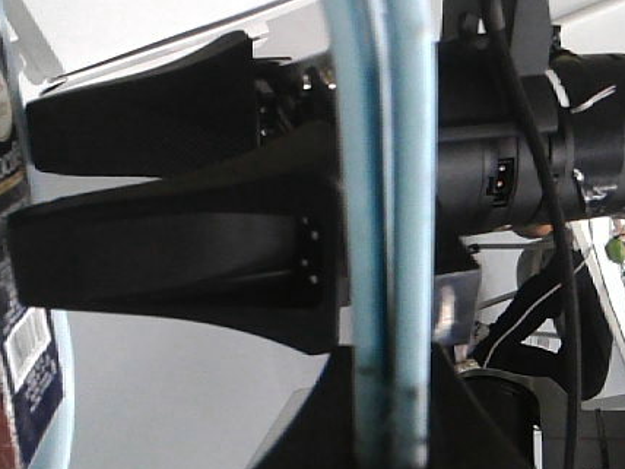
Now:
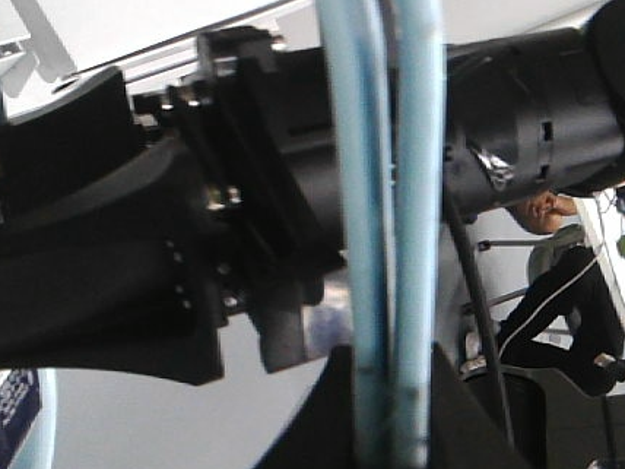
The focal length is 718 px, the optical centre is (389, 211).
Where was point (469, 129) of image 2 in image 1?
moved
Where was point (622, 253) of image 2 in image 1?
[610, 256]
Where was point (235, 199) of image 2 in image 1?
moved
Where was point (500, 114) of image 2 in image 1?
moved
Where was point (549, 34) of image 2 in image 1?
moved
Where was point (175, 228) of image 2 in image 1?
moved
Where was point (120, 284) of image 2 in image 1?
moved
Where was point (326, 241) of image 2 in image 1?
moved
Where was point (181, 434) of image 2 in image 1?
[169, 437]
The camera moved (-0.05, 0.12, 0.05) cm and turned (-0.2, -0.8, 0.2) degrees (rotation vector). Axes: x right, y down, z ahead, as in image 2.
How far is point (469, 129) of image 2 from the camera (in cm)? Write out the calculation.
Same point in image 1: it moved, so can't triangulate
Depth by eye ≈ 23.1 cm
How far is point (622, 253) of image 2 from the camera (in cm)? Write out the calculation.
Same point in image 1: (610, 256)
Lens distortion: small
With the camera's turn undone = (610, 256) rotated by (0.2, 0.8, -0.2) degrees = (621, 253)
Parallax in x = 621 - 622 = -1 px, too small to triangulate
Depth by eye ≈ 207.5 cm
